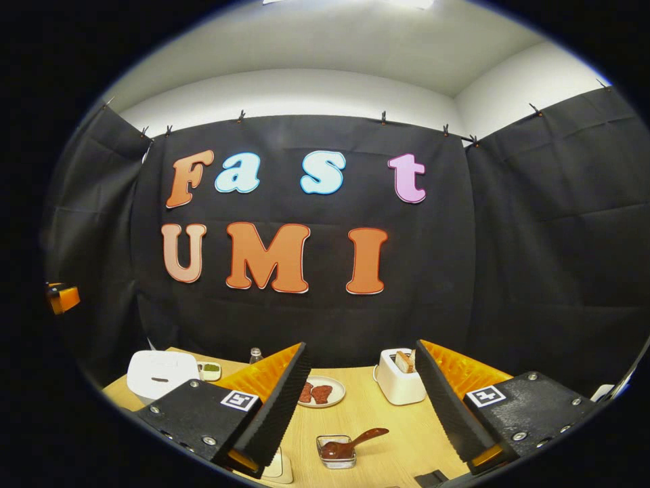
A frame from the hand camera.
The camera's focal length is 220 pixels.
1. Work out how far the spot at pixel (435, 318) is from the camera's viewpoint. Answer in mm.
about 855 mm
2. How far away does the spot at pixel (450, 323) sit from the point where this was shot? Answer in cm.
about 85.2 cm
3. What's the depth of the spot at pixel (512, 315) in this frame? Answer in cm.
about 58.7 cm
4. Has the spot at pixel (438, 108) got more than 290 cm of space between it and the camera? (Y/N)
N
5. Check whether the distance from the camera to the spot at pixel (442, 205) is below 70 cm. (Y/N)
N
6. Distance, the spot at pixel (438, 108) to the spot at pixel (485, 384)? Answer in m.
about 2.240 m
